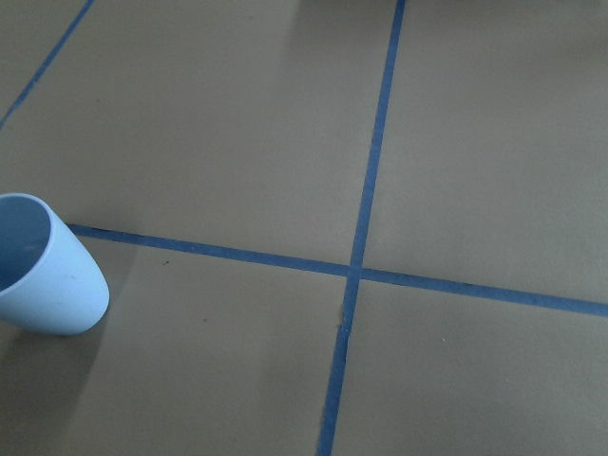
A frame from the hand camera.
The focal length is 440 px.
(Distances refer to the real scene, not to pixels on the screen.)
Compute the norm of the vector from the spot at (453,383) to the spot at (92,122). 42.9 centimetres
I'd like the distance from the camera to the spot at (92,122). 46.8 centimetres
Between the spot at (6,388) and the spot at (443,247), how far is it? 36.2 centimetres
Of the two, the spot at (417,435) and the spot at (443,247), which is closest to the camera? The spot at (417,435)
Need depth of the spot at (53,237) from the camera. 27.6 centimetres
